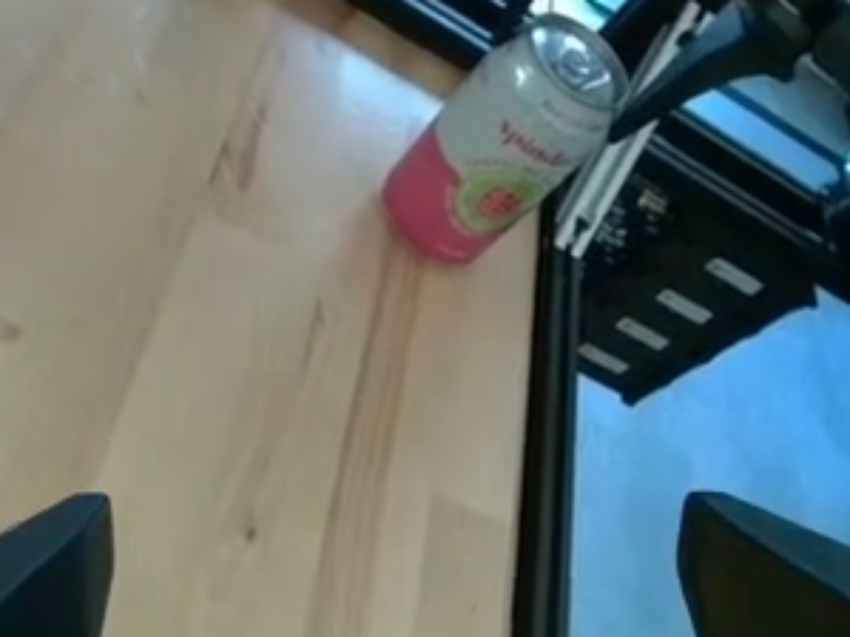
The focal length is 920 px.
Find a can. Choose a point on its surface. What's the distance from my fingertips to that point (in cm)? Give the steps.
Where the fingertips would meet: at (386, 532), depth ≈ 11.0 cm
Can: at (515, 129), depth ≈ 41.2 cm
Ahead = object depth - fingertip depth = 41.2 - 11.0 = 30.2 cm
Right of the fingertips ≈ 8.6 cm
Down from the fingertips ≈ -12.7 cm
Total distance = √(ahead² + right² + down²) = √(30.2² + 8.6² + (-12.7)²) = 33.9 cm
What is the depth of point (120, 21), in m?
0.462
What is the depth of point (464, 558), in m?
0.406
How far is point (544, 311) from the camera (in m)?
0.510
